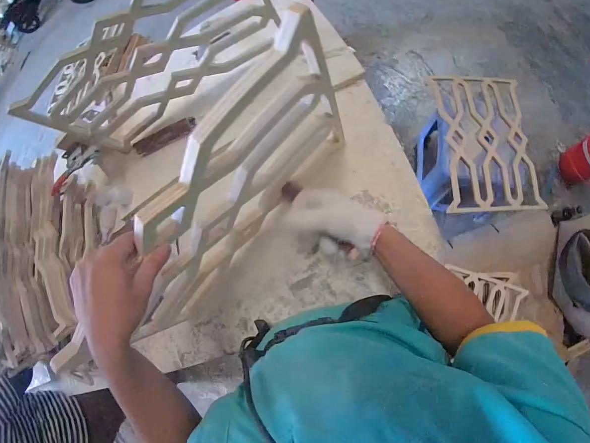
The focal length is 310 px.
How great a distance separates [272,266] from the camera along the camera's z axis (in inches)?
20.57

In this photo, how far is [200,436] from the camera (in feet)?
0.720

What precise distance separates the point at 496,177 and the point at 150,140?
0.897 meters

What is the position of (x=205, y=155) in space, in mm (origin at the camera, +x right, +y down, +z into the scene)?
(-74, -55, 241)

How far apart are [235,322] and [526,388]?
48.2 centimetres

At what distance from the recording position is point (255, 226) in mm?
476

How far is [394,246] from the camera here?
36.1cm

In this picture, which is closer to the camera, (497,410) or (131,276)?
(497,410)

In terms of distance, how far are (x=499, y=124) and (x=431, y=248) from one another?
62.2 cm

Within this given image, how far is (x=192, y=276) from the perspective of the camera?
0.407 m

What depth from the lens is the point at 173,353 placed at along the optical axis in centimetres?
56.5

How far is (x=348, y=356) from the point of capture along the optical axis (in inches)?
9.84

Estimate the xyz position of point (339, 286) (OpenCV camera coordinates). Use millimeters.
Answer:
(73, 106, 489)

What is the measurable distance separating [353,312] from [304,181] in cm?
22.2

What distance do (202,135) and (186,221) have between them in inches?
3.75

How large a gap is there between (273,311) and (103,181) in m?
0.501

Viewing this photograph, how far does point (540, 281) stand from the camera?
94.0cm

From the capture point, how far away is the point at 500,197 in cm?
73.2

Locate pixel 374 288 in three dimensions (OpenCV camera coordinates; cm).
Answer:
(13.0, 10.7, 47.8)
